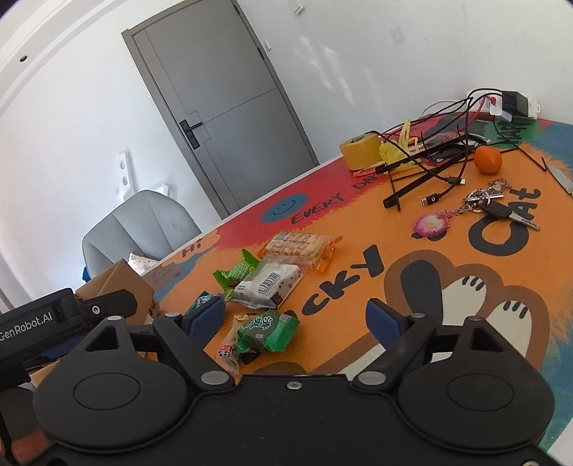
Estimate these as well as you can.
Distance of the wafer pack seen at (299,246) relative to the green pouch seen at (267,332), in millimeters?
Approx. 122mm.
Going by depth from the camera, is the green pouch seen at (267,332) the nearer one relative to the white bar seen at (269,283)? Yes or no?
Yes.
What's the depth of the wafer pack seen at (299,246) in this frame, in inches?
Approx. 11.8in.
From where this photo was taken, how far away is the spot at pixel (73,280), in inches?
Approx. 67.3in.
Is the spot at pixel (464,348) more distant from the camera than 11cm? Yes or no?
No.
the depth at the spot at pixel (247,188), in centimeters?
Approx. 193.7cm.
